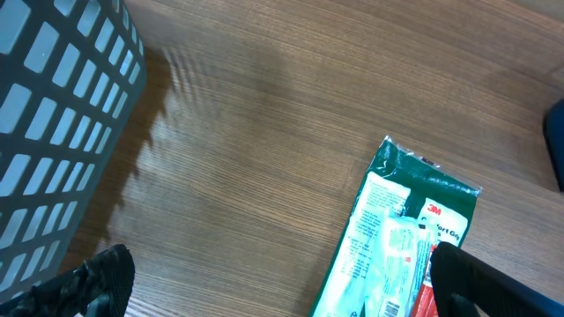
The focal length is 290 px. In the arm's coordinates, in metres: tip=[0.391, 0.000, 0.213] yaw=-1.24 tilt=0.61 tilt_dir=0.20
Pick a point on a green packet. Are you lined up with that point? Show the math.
Green packet: at (408, 189)
Going straight down, the gripper lands at: (262, 219)
Error right in the image ≈ 0.163 m
Error up in the image ≈ 0.033 m
Image right, in the arm's axes = (cos(yaw), sin(yaw)) = (cos(-1.24), sin(-1.24)) = (0.325, -0.946)
Image up, in the arm's axes = (-sin(yaw), cos(yaw)) = (0.946, 0.325)
Move = error right × image right + error up × image up = 0.163 × (0.325, -0.946) + 0.033 × (0.946, 0.325) = (0.084, -0.143) m
New position = tip + move = (0.391, 0.000) + (0.084, -0.143) = (0.475, -0.143) m
Length of the move = √(0.084² + (-0.143)²) = 0.166 m
Lined up (within 0.02 m)? 0.166 ≥ 0.02, so no
